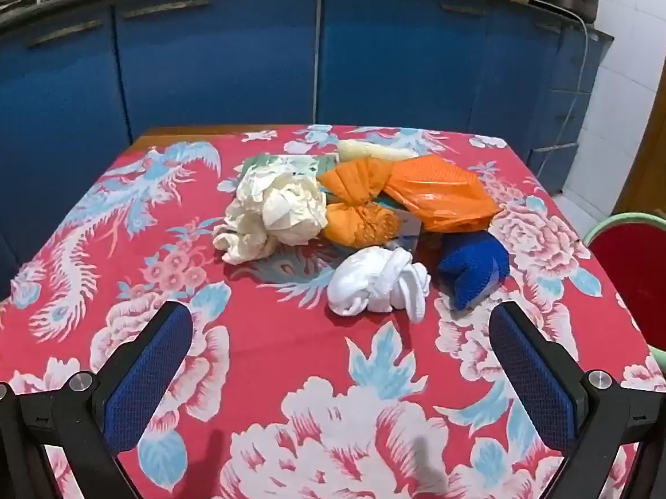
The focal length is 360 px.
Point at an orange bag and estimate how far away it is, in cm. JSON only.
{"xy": [442, 193], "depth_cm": 25.9}
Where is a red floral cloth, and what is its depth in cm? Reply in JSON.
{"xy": [301, 429], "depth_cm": 17.3}
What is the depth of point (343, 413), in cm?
18.3
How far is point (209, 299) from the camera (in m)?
0.249
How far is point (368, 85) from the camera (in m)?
0.749
